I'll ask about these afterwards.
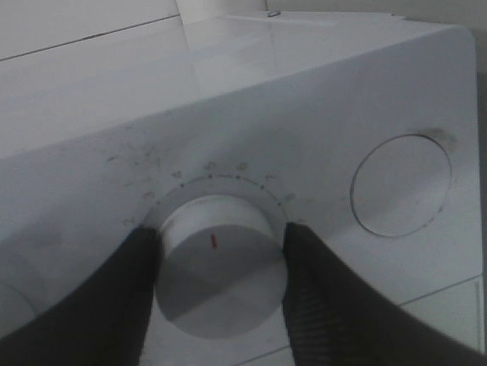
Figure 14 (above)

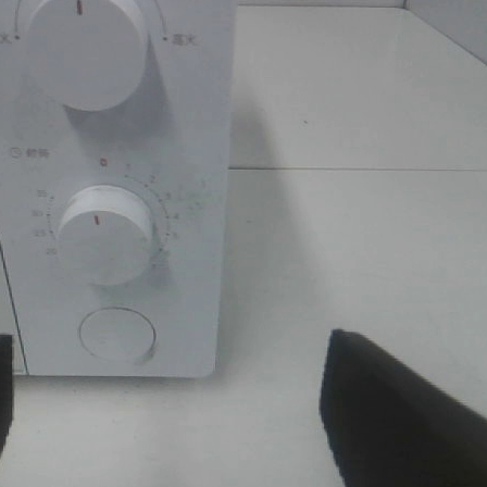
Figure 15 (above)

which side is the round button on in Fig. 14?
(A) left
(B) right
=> B
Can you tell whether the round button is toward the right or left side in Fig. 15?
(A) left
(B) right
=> A
